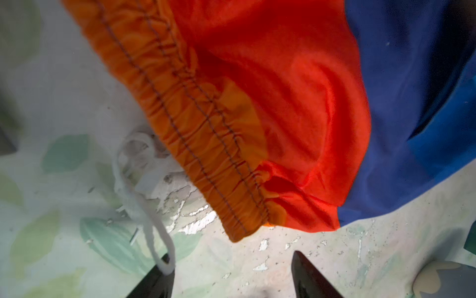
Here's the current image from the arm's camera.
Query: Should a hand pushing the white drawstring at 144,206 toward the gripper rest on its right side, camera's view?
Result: no
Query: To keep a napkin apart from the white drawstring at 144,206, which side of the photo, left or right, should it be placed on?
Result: right
